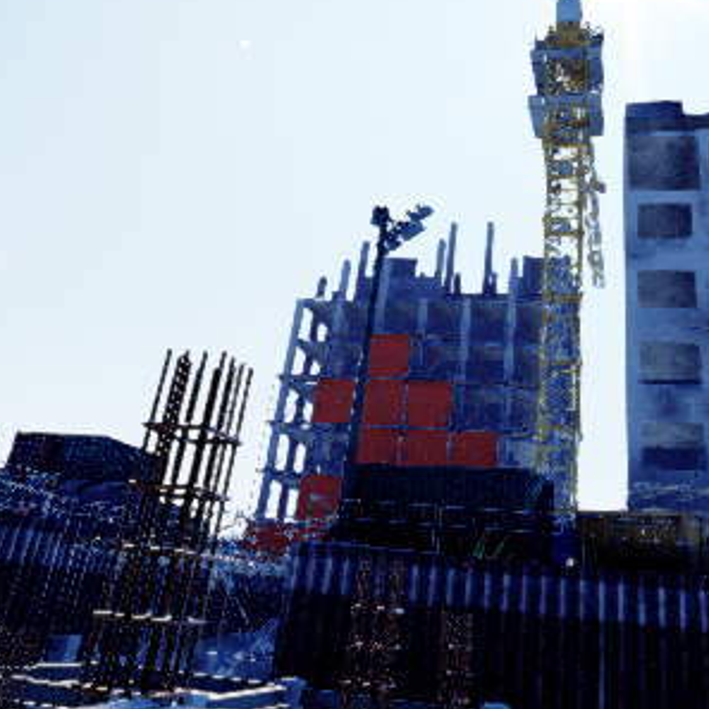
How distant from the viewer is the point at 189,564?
5.80 meters

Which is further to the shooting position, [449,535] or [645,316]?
[645,316]

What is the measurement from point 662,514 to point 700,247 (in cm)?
2147

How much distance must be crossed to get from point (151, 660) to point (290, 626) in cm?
1854

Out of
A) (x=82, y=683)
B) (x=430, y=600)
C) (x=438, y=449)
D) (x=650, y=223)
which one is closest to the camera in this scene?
(x=82, y=683)

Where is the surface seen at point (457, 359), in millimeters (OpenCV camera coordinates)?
(8951, 113, 63954)

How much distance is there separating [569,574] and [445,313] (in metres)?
51.1

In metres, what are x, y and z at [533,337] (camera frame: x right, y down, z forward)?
(17.92, -1.87, 73.85)

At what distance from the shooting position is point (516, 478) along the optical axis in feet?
75.6

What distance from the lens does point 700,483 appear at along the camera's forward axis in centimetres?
3471

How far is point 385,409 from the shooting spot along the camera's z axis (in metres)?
64.7

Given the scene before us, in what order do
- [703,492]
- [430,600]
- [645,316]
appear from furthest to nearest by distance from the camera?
[645,316] → [703,492] → [430,600]

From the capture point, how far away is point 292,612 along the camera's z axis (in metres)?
23.0

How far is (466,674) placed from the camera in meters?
14.0

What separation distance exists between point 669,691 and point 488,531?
5.96 metres

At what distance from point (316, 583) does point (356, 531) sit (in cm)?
241

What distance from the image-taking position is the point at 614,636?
20.1 metres

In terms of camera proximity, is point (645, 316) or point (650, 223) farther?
point (650, 223)

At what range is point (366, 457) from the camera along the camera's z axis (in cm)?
6399

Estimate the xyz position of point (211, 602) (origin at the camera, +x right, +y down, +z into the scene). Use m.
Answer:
(-7.03, 12.54, 43.93)

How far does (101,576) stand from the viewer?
35.2 metres

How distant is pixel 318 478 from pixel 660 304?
32.1m

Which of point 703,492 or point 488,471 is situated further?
point 703,492
